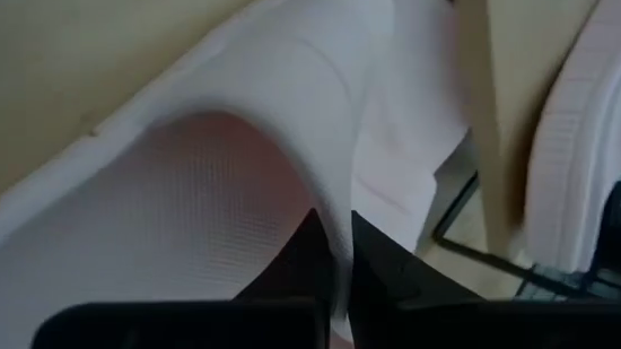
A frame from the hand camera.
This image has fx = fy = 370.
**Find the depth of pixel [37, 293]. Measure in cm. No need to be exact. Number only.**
10

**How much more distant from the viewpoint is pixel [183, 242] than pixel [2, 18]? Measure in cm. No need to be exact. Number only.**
5

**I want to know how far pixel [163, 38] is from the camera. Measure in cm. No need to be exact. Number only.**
10

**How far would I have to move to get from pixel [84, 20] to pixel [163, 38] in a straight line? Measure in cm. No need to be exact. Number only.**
2

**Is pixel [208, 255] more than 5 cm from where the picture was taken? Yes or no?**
Yes

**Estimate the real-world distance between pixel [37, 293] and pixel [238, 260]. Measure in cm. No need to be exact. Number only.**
6

